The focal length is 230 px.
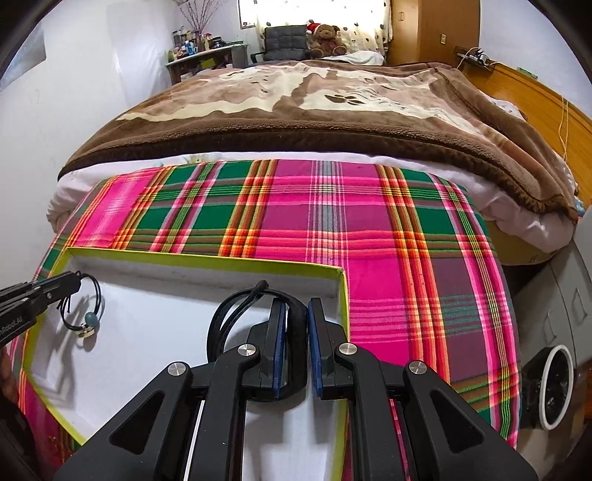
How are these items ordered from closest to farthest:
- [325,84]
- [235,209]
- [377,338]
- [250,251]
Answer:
[377,338] → [250,251] → [235,209] → [325,84]

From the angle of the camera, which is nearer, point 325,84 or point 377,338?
point 377,338

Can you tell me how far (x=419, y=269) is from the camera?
15.5 centimetres

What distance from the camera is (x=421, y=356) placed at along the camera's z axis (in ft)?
0.384

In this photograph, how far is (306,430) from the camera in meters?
0.097

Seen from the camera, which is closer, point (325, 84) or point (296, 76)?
point (325, 84)

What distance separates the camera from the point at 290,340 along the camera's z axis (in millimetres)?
105

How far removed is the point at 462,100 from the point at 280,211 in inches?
46.84

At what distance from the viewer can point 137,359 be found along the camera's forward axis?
12.0 centimetres

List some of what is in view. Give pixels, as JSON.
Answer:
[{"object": "gold charm", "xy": [87, 329]}, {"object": "grey drawer cabinet", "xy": [570, 296]}, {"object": "round white-rimmed bin", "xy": [555, 385]}, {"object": "wide black band bracelet", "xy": [237, 311]}]

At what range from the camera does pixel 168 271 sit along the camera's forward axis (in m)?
0.148

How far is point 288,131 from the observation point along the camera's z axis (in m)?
0.344

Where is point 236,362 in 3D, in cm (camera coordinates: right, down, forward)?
(-2.0, 3.9, 6.9)

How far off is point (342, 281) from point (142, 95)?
221.6 centimetres

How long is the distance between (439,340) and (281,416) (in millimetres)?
112

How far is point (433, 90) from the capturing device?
0.833 m

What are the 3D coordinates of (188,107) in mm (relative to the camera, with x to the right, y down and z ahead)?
(-353, -470, 593)

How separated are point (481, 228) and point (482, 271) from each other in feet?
0.179
